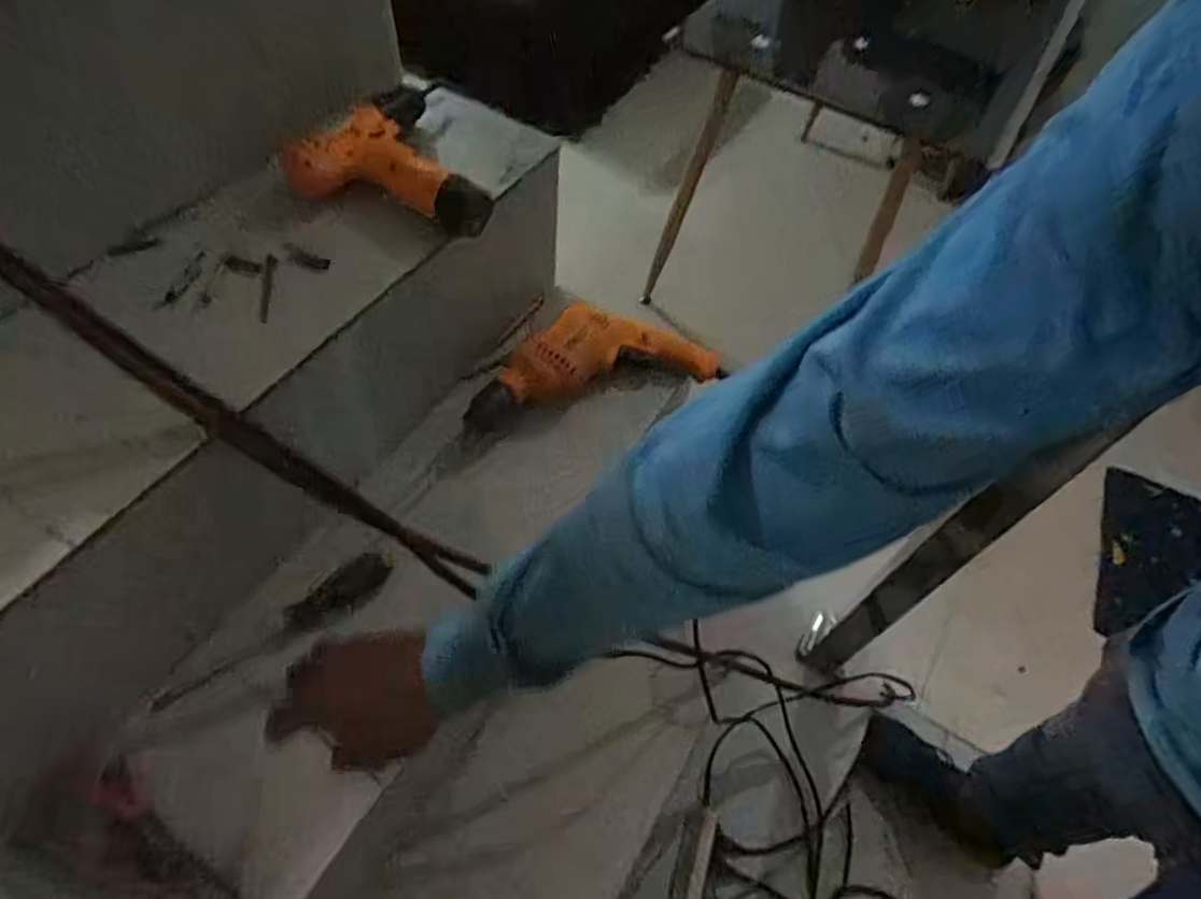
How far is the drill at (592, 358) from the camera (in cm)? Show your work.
Opposite edges: (462, 418), (721, 360)
True size across the line of sight ~ 33.5 cm
Size in the image = sqrt((721 - 462)**2 + (418 - 360)**2) = 265 px
Focal length ~ 680 px
Distance from the camera = focal length * true size / size in the image = 680 * 33.5 / 265 = 86.0 cm
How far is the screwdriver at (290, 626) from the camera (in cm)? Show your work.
Opposite edges: (154, 714), (384, 552)
True size across the line of sight ~ 27.2 cm
Size in the image = sqrt((384 - 154)**2 + (714 - 552)**2) = 281 px
Distance from the camera = focal length * true size / size in the image = 680 * 27.2 / 281 = 65.8 cm
